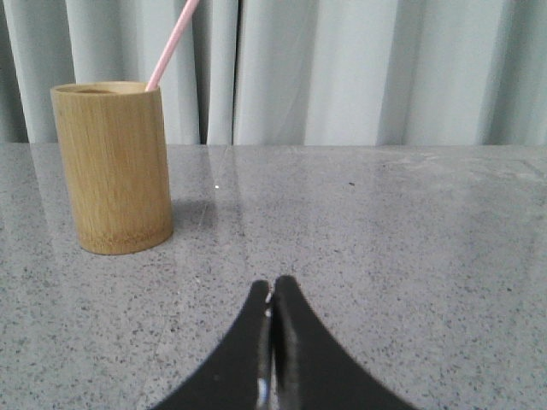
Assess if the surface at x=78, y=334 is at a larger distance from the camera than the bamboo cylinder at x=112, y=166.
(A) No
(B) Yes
(A) No
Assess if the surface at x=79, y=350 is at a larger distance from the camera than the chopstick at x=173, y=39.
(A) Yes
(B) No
(B) No
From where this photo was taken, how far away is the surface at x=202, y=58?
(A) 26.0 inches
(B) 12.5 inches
(A) 26.0 inches
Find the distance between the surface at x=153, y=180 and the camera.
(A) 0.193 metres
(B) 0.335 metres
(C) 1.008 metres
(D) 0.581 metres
(B) 0.335 metres
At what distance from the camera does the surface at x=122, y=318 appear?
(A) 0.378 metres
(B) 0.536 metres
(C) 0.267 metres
(C) 0.267 metres
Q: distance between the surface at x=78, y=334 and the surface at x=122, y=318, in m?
0.026 metres
